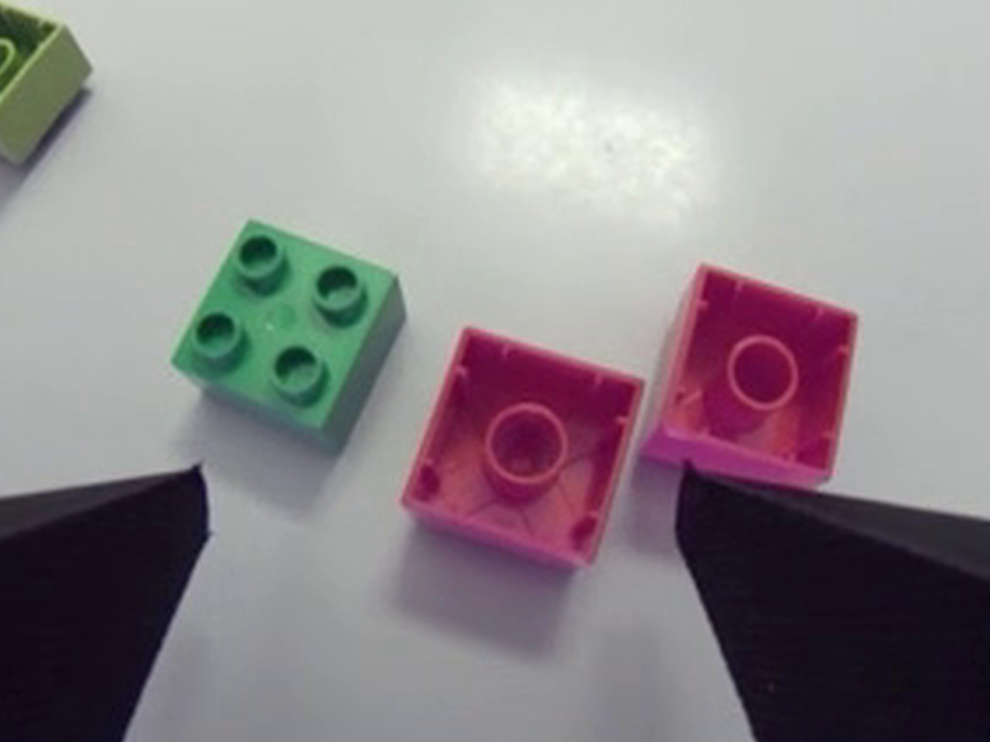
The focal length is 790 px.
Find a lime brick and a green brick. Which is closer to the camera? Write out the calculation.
Lime brick: at (8, 75), depth ≈ 16.6 cm
Green brick: at (288, 327), depth ≈ 13.7 cm
Comparison: 13.7 < 16.6
Closer: green brick
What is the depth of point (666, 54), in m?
0.181
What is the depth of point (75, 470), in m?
0.147
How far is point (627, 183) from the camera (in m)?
0.167
